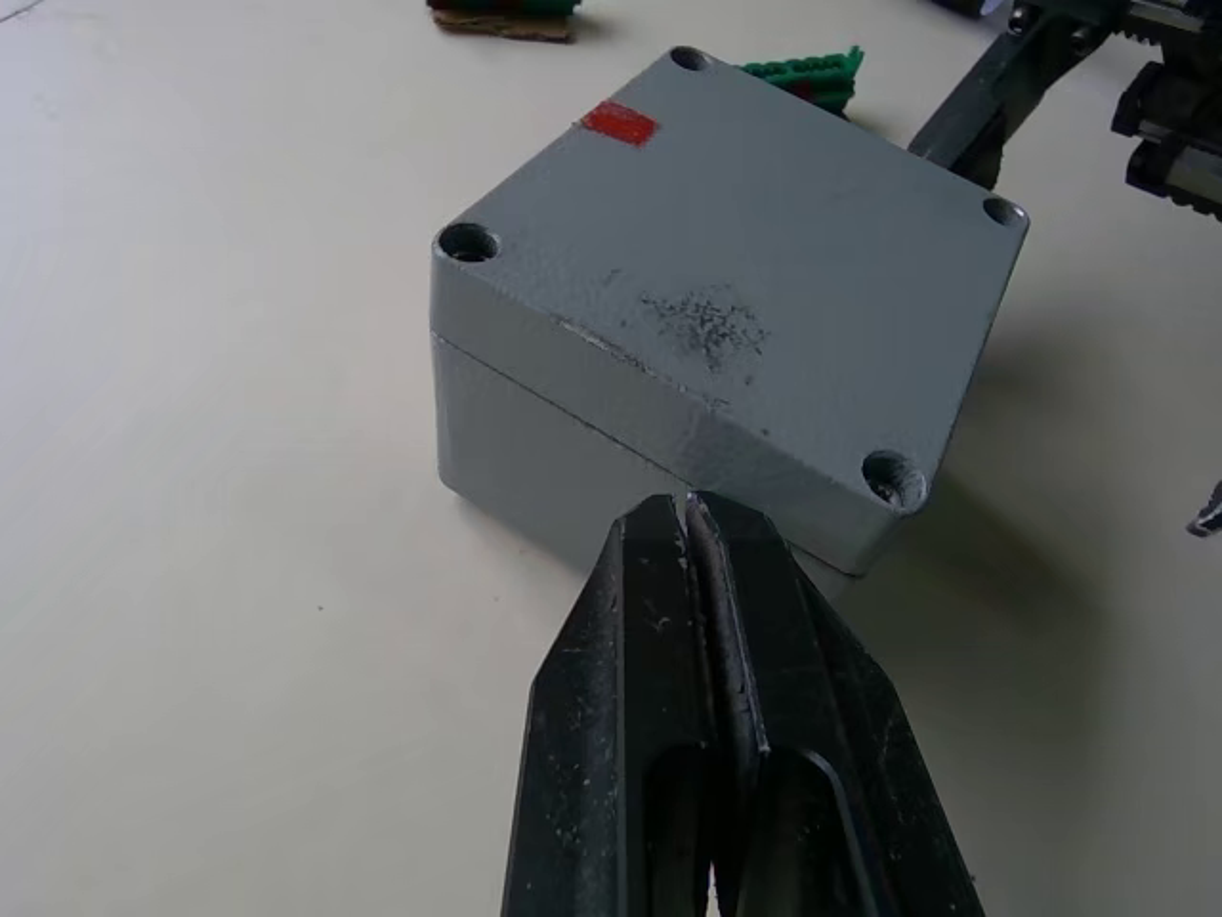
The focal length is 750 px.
estimated width of the lid at (764, 249) (mm): 69
the lid at (764, 249) depth (from camera) (mm): 110
